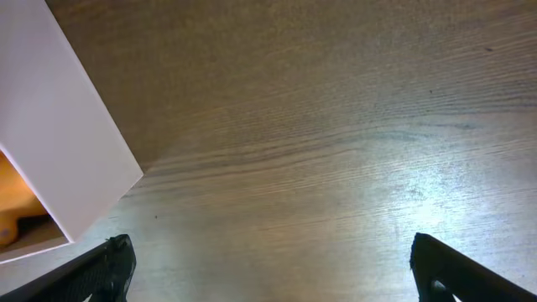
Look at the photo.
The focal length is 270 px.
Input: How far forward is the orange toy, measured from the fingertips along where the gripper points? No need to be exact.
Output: 118 millimeters
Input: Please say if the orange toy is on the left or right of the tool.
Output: Left
